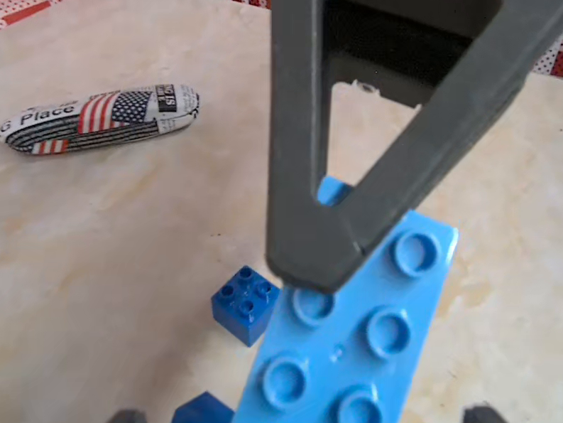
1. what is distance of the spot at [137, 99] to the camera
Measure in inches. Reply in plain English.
Seen from the camera, the spot at [137, 99] lies at a depth of 15.9 in.
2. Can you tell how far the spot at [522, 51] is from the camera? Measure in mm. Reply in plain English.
The distance between the lens and the spot at [522, 51] is 81 mm.
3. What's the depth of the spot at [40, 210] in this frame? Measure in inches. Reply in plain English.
The distance from the camera to the spot at [40, 210] is 14.5 in.
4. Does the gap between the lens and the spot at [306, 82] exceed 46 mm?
Yes
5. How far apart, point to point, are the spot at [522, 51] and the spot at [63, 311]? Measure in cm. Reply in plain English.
A straight line from the spot at [522, 51] to the spot at [63, 311] would be 30.1 cm long.
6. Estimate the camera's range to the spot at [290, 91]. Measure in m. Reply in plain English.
The spot at [290, 91] is at a depth of 0.094 m.
